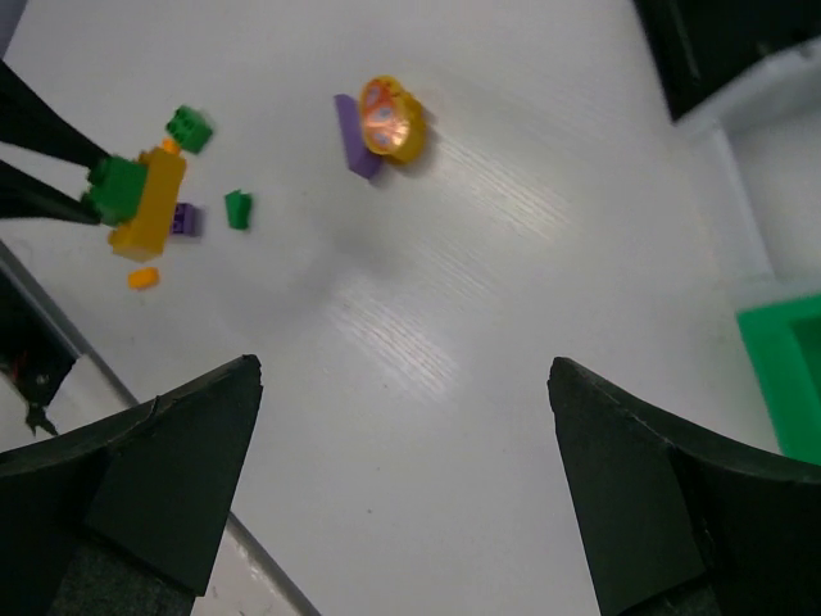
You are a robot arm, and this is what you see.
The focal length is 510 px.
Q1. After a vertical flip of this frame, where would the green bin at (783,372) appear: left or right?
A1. right

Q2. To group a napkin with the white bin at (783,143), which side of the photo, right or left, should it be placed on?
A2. right

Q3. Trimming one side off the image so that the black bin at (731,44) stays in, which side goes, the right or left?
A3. left

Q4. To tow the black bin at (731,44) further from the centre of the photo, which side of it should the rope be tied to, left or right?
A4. right

